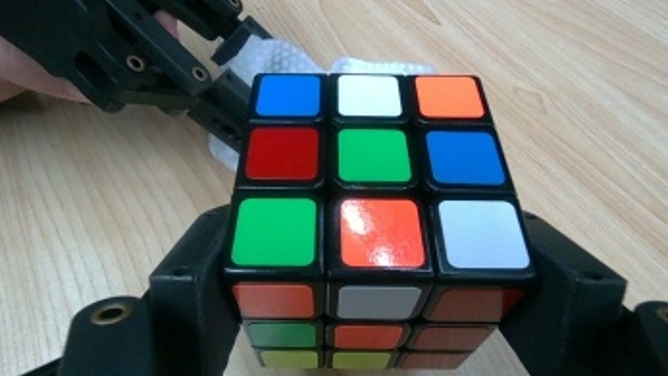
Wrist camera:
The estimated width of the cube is 49 mm.
